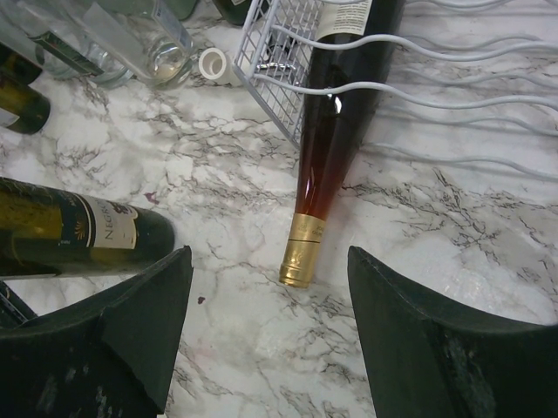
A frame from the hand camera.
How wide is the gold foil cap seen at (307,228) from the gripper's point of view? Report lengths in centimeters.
2.7 cm
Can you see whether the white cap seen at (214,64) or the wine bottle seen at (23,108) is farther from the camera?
The wine bottle
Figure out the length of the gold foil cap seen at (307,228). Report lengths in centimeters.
6.1 cm
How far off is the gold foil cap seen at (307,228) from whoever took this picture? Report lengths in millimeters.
295 mm
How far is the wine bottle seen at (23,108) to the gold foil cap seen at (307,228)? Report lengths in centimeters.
48.8 cm
